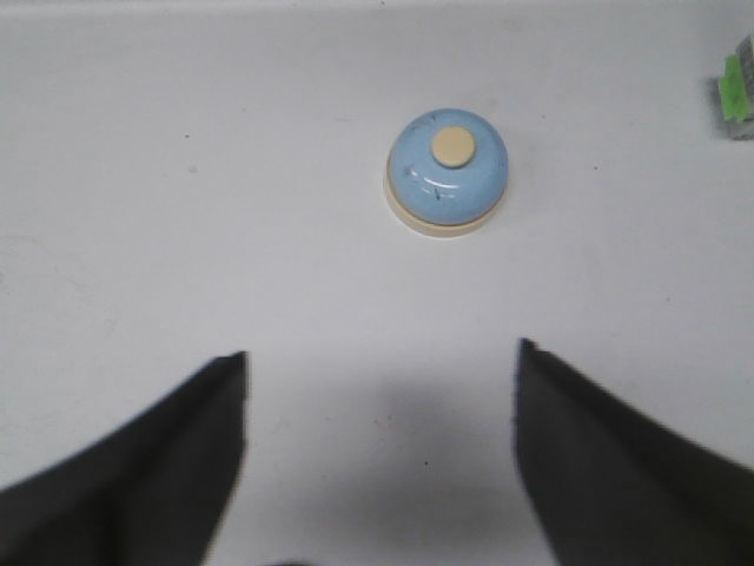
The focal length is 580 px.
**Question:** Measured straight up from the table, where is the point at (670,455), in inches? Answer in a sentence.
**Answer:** Measured up from the table, the point at (670,455) is at 8.1 inches.

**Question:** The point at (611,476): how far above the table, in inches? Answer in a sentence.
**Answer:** Relative to the table, the height of the point at (611,476) is 7.9 inches.

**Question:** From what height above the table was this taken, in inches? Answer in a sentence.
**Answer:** The camera is 11.3 inches above the table.

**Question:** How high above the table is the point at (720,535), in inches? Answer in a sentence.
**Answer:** The point at (720,535) is 8.6 inches above the table.

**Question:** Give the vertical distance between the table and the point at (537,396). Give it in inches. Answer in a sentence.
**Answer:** Relative to the table, the height of the point at (537,396) is 7.1 inches.

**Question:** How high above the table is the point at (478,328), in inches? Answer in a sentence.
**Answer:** Relative to the table, the height of the point at (478,328) is 0.0 inches.

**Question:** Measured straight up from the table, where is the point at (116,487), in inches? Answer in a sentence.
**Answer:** Measured up from the table, the point at (116,487) is at 8.3 inches.

